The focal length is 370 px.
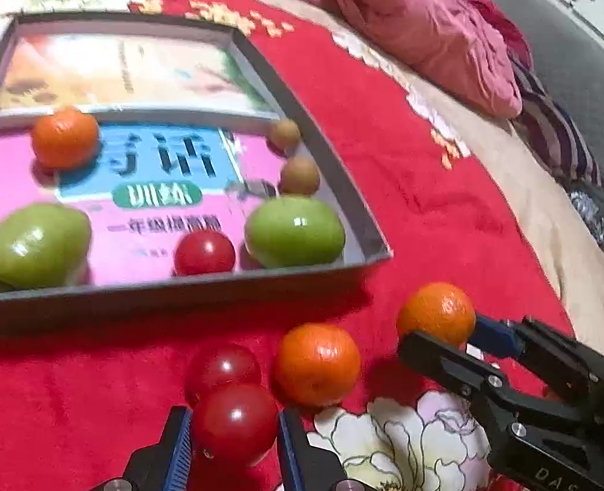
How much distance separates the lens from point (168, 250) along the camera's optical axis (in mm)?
177

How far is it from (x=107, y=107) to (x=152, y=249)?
110 mm

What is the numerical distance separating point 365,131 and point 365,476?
304mm

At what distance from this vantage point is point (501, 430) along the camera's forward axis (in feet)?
0.37

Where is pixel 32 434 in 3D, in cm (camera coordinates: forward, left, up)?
(9.9, 10.2, -6.8)

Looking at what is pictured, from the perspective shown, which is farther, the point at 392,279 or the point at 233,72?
the point at 233,72

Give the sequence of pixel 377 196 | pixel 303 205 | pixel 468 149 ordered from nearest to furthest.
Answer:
pixel 303 205, pixel 377 196, pixel 468 149

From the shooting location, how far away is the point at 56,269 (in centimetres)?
11.5

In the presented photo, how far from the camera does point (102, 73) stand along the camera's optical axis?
23.1cm

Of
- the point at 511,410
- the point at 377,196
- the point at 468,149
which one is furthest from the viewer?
the point at 468,149

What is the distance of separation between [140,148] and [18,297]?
0.14 metres

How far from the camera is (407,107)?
451 millimetres

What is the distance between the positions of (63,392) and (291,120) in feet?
0.77

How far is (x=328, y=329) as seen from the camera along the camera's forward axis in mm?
171

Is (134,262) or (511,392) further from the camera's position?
(134,262)

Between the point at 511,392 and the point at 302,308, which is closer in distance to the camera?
the point at 511,392

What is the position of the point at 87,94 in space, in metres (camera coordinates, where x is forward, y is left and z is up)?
(0.207, 0.137, 0.111)

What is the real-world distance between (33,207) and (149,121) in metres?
0.13

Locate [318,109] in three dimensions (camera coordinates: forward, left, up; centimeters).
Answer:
(34.0, -2.0, 13.1)

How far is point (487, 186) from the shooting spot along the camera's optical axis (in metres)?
0.43

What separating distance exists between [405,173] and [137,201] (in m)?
0.26

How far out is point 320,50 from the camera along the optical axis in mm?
433

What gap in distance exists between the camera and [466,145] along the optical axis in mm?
487
